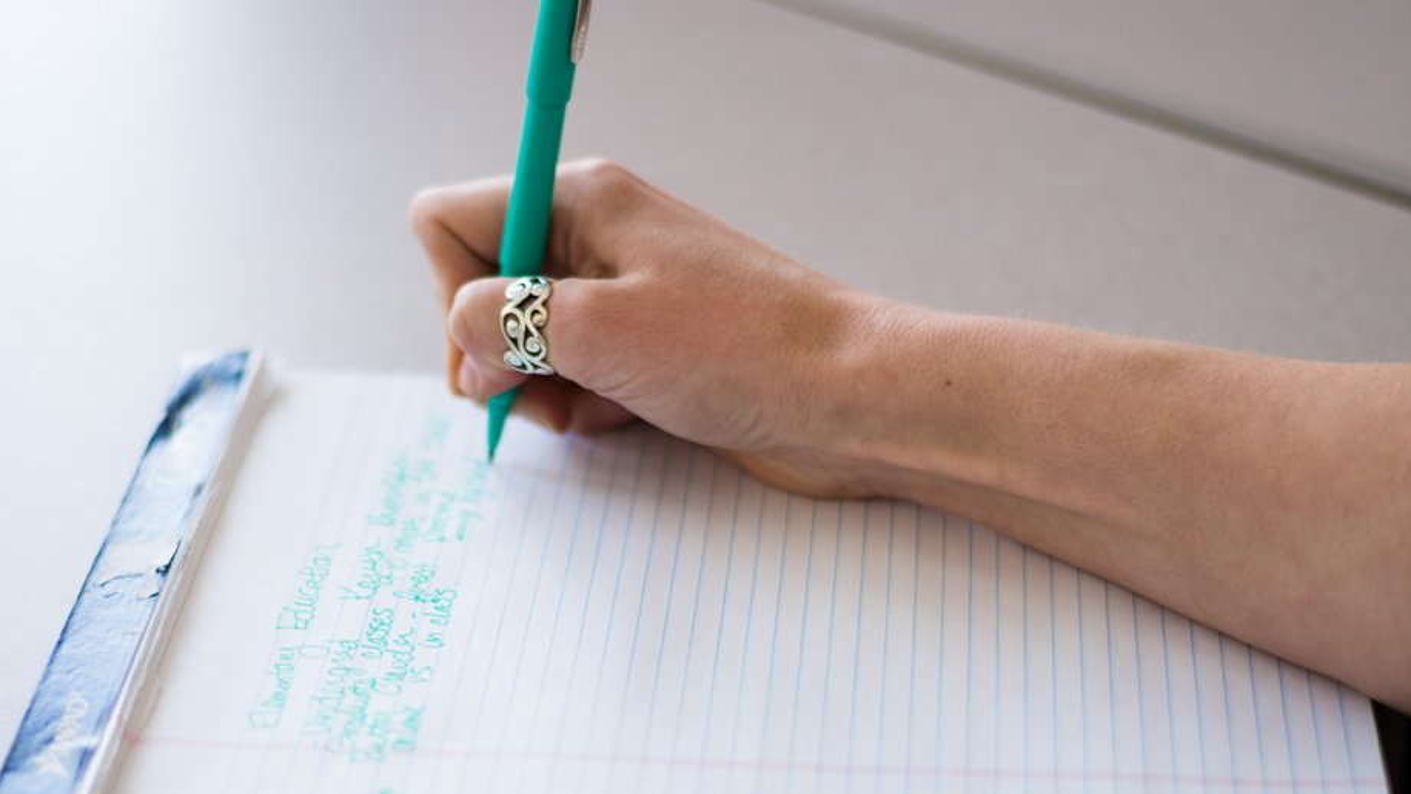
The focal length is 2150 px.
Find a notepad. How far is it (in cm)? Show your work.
Position in the image: (693, 676)
Endpoints: (184, 608), (1382, 774)
Span in the image = sqrt((1382 - 184)^2 + (774 - 608)^2) = 1209 px
Physical span: about 26.1 cm
Depth = focal length * physical span / span in the image = 2150 * 26.1 / 1209 = 46.4 cm
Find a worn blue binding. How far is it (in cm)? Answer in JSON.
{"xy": [122, 603], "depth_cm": 49.3}
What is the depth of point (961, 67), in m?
0.674
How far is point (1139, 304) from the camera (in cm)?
56.4
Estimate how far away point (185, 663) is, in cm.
48.0
